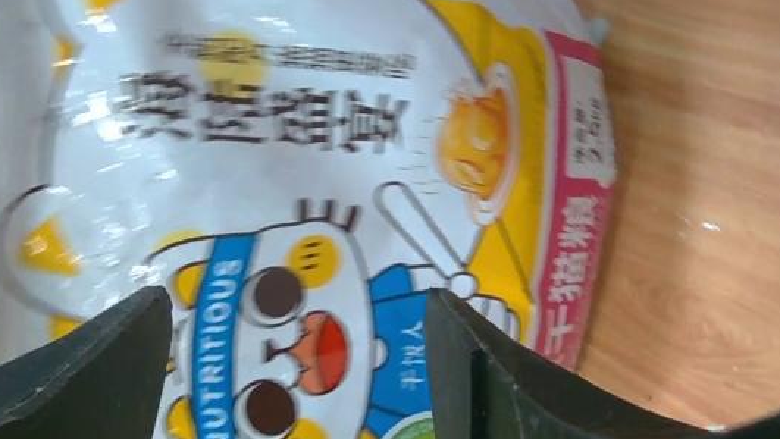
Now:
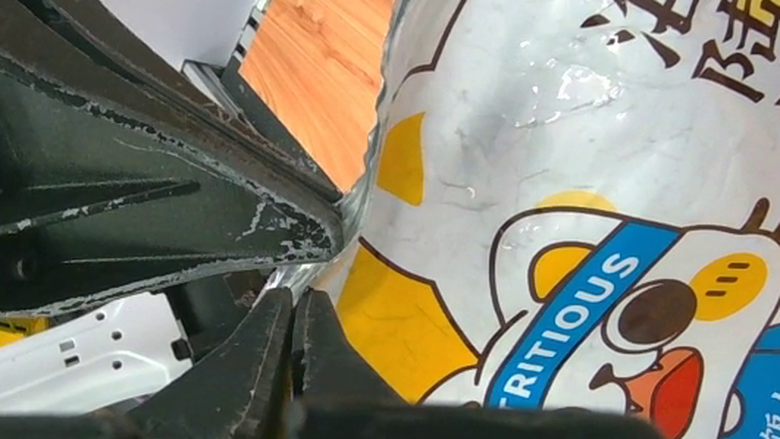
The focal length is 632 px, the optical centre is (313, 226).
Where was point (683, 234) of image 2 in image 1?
[258, 235]
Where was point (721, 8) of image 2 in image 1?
[203, 99]
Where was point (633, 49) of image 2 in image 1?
[159, 138]
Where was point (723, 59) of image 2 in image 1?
[219, 126]
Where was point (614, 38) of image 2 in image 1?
[143, 135]
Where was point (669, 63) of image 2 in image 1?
[185, 139]
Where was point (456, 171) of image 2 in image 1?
[93, 245]
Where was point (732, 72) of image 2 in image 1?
[231, 132]
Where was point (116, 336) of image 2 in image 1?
hidden
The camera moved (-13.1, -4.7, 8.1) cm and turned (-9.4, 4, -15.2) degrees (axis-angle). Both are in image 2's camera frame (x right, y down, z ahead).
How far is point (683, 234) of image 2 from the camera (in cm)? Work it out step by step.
Match in image 1: (258, 235)
Lens distortion: small
Corrected for the turn = (258, 235) rotated by (9.4, -4, 15.2) degrees = (226, 110)
Shift in x = 226 − 683 = -457 px
Pixels from centre = 226 − 313 = -87 px
Depth = (focal length × move right − pixels from centre × move ahead) ÷ shift = (632 × (-13.1) − (-87) × 8.1) ÷ (-457) = (-8279.2 − (-704.7)) ÷ (-457) = -7574.5 ÷ (-457) = 16.6 cm
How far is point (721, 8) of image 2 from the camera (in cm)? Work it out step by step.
Match in image 1: (203, 99)
Lens distortion: small
Corrected for the turn = (203, 99) rotated by (9.4, -4, 15.2) degrees = (204, -48)
Shift in x = 204 − 721 = -517 px
Pixels from centre = 204 − 313 = -109 px
Depth = (focal length × move right − pixels from centre × move ahead) ÷ shift = (632 × (-13.1) − (-109) × 8.1) ÷ (-517) = (-8279.2 − (-882.9)) ÷ (-517) = -7396.3 ÷ (-517) = 14.3 cm
